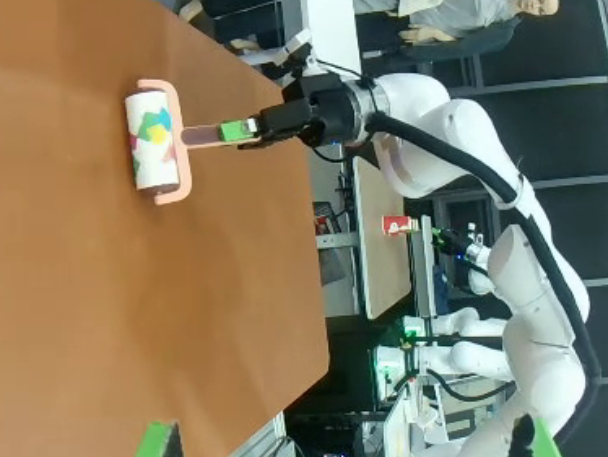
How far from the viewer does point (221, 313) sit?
2.565ft

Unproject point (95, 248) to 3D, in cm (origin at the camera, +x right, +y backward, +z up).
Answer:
(-19.4, -52.5, -1.6)

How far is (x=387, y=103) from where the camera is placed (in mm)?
756

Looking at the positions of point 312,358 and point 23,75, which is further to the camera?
point 312,358

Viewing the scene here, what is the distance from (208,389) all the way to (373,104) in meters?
0.41

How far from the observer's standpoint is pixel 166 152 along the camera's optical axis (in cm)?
61.0

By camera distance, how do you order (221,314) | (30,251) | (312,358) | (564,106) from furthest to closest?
(564,106) > (312,358) > (221,314) > (30,251)

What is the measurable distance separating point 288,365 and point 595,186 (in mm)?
2879

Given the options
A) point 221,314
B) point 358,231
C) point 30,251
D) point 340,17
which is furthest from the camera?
point 358,231

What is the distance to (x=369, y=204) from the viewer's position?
2008 millimetres

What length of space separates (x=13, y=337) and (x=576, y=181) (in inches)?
134.78

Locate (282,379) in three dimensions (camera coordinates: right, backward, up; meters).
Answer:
(-0.039, -0.976, -0.255)

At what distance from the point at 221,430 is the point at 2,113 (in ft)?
1.60

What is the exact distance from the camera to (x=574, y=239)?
10.762ft

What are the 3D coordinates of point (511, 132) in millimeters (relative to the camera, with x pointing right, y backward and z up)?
(1242, -3384, 594)

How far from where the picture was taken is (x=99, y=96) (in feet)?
1.83

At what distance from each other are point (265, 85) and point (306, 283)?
0.41m

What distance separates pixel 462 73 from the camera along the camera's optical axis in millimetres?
3450

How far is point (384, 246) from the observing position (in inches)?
86.42

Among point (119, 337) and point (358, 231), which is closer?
point (119, 337)

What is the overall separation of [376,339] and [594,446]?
2259mm

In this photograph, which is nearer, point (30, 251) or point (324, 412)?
point (30, 251)

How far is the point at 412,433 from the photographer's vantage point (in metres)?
2.31
